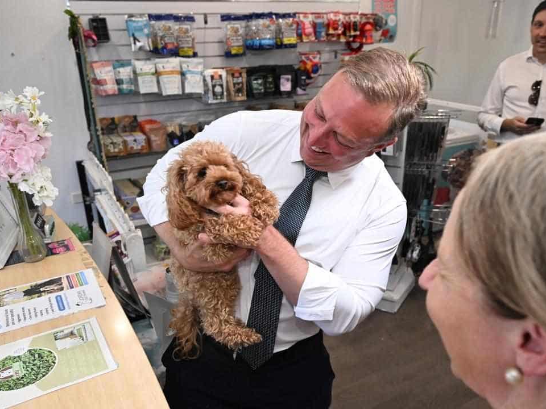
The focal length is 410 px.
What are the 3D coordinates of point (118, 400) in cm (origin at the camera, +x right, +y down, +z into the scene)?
(-37, 46, 99)

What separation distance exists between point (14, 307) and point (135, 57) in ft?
7.31

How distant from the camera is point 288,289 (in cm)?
119

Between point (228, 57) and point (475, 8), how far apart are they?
2799mm

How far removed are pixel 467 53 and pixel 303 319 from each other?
4263mm

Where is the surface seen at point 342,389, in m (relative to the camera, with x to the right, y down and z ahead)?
(0.42, 1.14, 2.50)

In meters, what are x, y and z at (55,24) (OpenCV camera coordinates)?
(-1.51, -1.25, 2.92)

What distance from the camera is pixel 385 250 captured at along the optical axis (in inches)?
51.5

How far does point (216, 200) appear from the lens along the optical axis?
49.1 inches

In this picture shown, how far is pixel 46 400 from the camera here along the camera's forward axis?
38.5 inches

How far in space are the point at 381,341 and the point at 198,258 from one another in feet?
6.75

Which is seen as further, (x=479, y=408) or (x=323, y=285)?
(x=479, y=408)

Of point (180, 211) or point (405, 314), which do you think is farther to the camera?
point (405, 314)

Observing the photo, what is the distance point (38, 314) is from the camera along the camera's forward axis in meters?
1.27

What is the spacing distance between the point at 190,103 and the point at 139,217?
994 mm

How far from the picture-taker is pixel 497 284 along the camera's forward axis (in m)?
0.47

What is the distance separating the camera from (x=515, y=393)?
53 cm

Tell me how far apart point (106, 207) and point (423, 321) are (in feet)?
7.88

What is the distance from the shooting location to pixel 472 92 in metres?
4.58

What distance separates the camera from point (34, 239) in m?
1.56

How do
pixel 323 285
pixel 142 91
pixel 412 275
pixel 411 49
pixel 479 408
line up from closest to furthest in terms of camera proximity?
pixel 323 285, pixel 479 408, pixel 142 91, pixel 412 275, pixel 411 49

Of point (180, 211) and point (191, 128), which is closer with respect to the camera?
point (180, 211)

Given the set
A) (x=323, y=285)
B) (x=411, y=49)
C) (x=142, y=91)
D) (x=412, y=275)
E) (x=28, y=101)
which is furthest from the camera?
(x=411, y=49)
